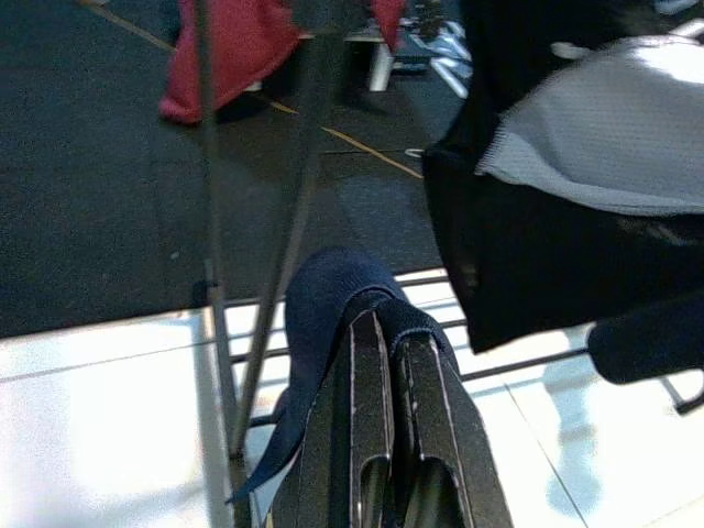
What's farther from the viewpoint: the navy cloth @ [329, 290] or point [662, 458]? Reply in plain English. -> Point [662, 458] is deeper.
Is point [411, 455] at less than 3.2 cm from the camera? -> no
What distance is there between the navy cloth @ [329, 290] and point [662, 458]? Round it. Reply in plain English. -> They're about 108 cm apart.
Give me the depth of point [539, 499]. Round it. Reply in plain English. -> About 79 cm.
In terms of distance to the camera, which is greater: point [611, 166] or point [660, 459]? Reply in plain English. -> That's point [660, 459].
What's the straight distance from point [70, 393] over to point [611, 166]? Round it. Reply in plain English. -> About 83 cm apart.
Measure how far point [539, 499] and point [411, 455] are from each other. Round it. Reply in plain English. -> 89 cm or so.
